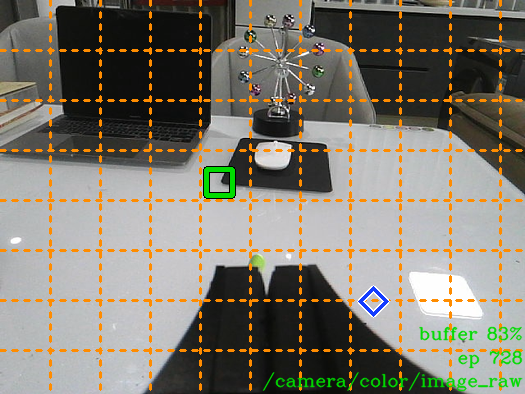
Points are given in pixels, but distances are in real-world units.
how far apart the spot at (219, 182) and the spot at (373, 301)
Close to 11.7 inches.

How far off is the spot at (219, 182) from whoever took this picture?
Roughly 23.6 inches from the viewpoint.

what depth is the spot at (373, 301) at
Maybe 14.9 inches.

